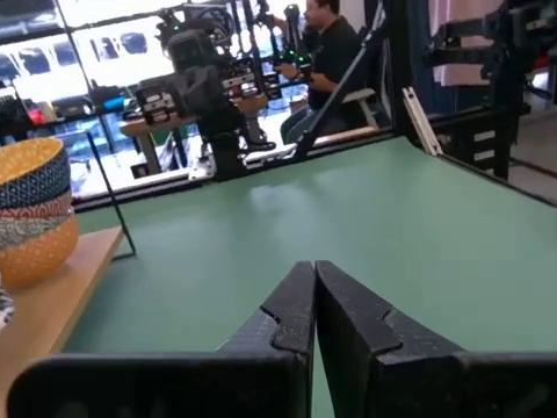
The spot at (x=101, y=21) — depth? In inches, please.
110.3

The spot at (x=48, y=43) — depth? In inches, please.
109.7

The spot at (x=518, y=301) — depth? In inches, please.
13.3

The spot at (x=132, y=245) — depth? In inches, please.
22.4

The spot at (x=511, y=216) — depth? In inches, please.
18.6

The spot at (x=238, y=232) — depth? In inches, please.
22.4

